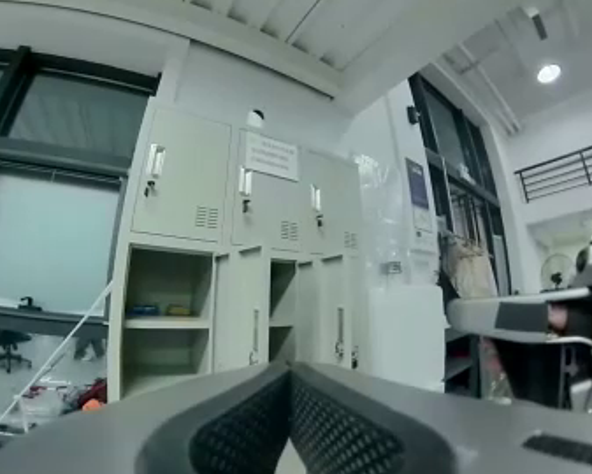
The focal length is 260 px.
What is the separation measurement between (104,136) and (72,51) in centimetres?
61.4

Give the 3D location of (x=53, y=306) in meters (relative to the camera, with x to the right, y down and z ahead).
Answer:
(-1.194, 0.351, 1.011)

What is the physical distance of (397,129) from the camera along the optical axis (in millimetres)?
2359

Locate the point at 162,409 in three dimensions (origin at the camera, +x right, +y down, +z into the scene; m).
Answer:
(-0.040, 0.052, 0.067)

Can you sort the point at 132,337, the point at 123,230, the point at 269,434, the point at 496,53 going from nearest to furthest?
1. the point at 269,434
2. the point at 123,230
3. the point at 132,337
4. the point at 496,53

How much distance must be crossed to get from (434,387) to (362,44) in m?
2.165

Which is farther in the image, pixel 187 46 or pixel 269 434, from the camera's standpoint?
pixel 187 46

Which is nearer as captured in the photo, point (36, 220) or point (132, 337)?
point (132, 337)

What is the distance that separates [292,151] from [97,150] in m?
1.214

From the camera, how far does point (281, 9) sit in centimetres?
136.0

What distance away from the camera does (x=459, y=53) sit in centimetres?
361.6

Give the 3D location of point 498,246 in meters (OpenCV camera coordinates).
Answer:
(3.697, 0.188, 4.247)

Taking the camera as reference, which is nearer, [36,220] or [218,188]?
[218,188]

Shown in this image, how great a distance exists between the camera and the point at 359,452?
0.067 metres

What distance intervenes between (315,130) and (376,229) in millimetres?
864

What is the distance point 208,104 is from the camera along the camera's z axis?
1.344m

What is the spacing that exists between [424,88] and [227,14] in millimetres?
3865

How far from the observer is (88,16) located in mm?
998

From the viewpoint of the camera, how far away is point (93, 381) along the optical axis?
1223mm

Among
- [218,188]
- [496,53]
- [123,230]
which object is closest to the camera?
[123,230]

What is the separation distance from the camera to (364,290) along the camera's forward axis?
3.512ft

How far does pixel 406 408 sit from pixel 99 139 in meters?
1.858

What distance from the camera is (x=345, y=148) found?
1867mm
